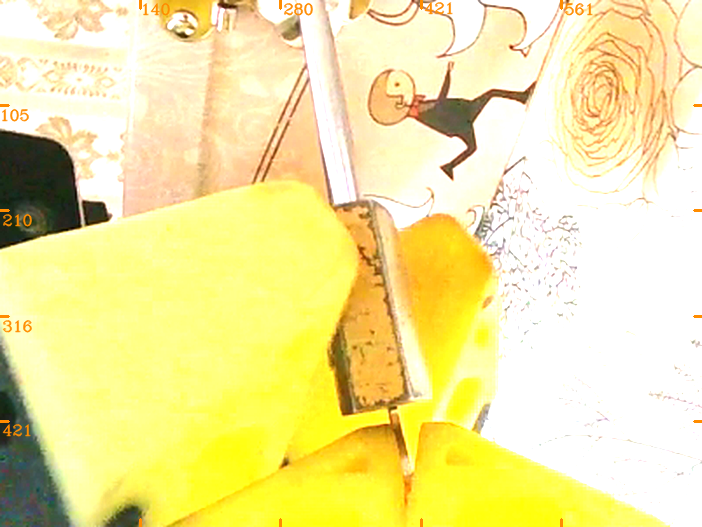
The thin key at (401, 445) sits 8.5 cm from the camera.
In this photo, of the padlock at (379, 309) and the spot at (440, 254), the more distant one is the spot at (440, 254).
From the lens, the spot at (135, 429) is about 6.8 cm away.
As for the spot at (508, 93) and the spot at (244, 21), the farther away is the spot at (508, 93).
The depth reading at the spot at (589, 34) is 12.9 cm.
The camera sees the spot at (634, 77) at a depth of 11.7 cm.
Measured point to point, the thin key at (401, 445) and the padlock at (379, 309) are 1.7 cm apart.
